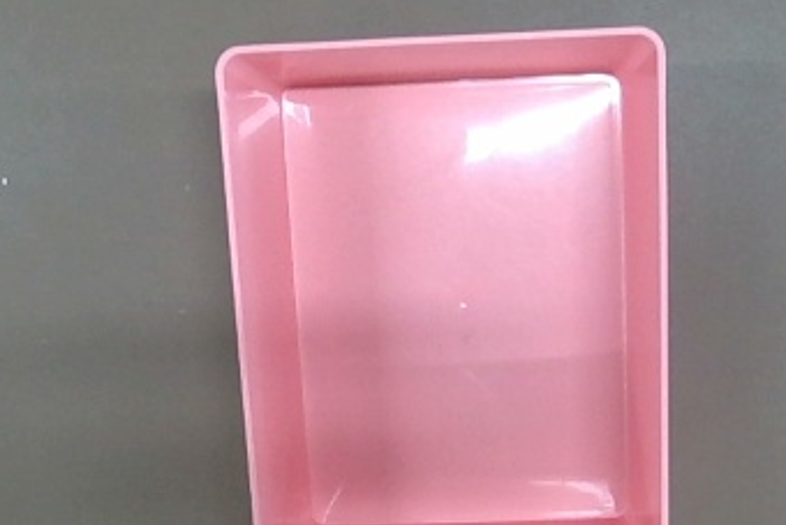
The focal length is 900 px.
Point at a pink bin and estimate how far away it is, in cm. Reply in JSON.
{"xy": [445, 202], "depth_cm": 58.5}
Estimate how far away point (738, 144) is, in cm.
57.2
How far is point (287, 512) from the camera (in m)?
0.569
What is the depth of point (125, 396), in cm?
61.5
